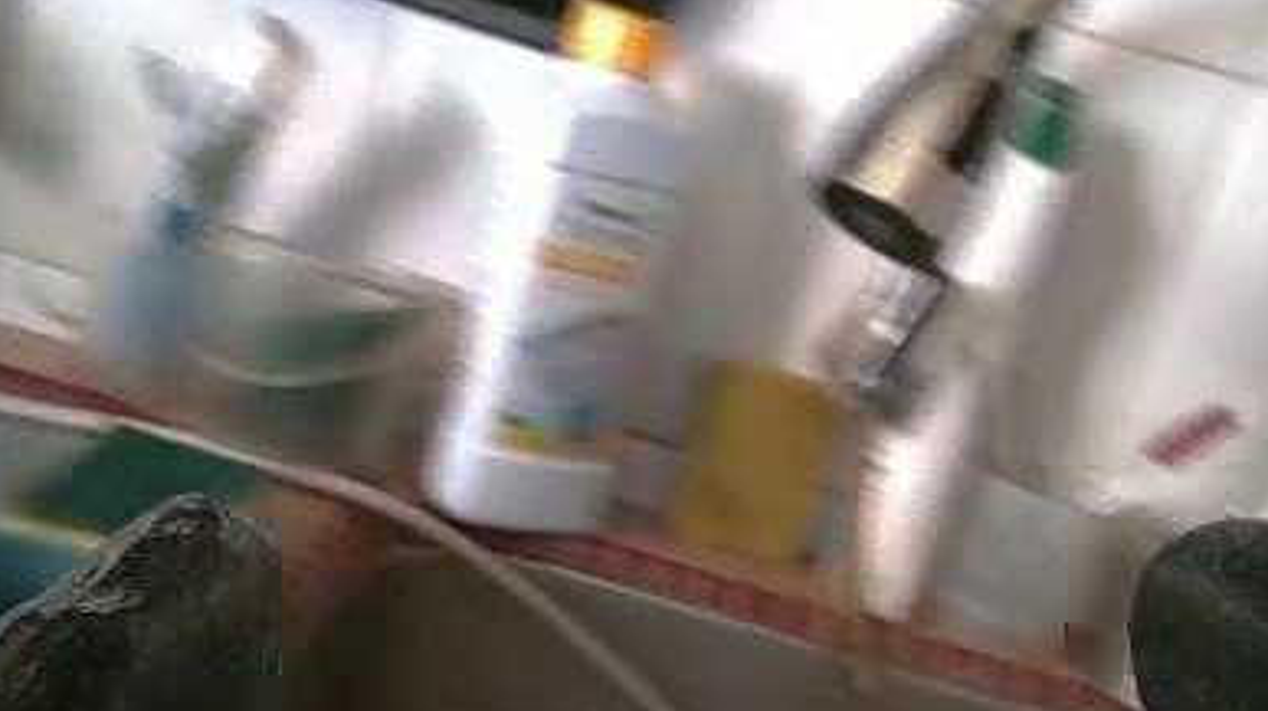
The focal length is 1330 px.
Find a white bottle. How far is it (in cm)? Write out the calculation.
Location: (525, 437)
Edges: (504, 525), (658, 41)
Size in pixels = √((658 − 504)² + (525 − 41)²) = 508 px
Physical size ≈ 21.5 cm
Distance = focal length × physical size / size in pixels = 1330 × 21.5 / 508 = 56.3 cm
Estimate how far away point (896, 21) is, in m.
0.602
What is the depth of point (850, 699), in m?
0.601
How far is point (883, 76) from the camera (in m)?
0.609
